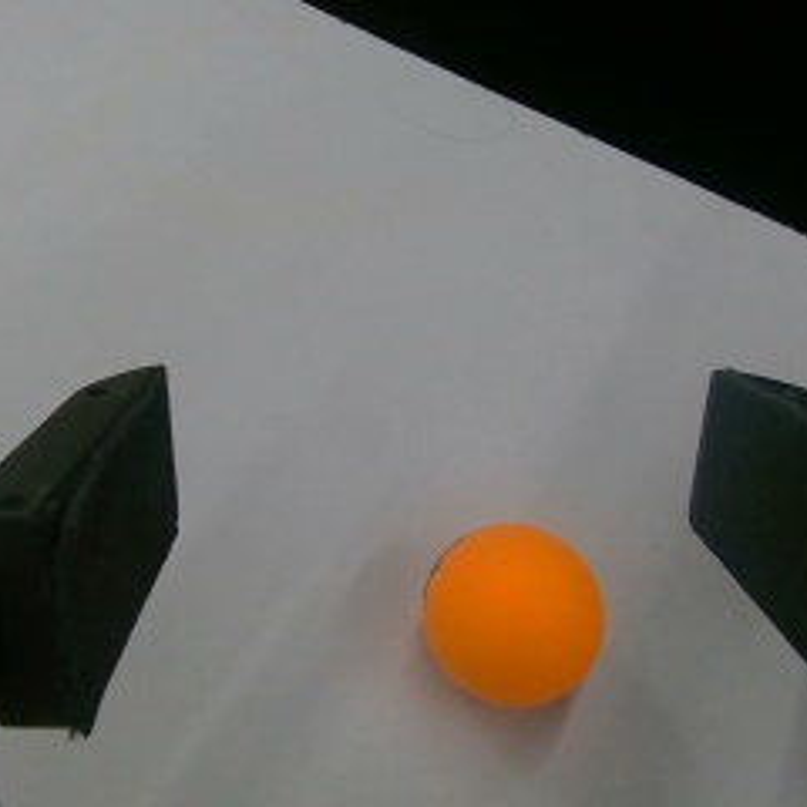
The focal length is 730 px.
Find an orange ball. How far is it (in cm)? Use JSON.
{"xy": [509, 596], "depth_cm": 15.1}
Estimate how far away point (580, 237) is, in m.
0.277
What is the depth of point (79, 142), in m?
0.263
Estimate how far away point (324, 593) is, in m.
0.182
